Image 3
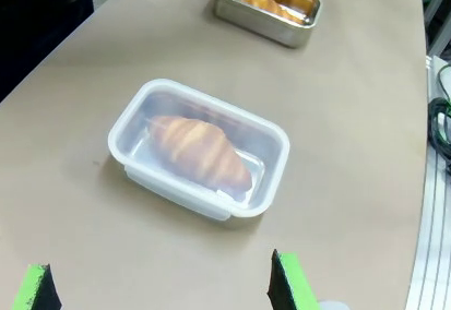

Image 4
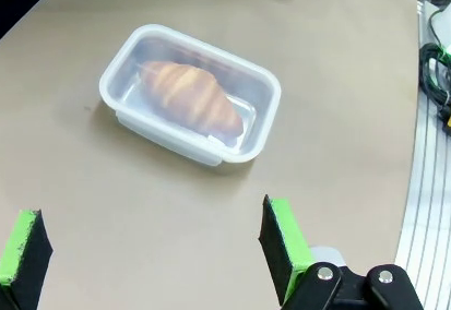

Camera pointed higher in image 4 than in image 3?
no
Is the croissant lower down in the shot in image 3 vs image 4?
yes
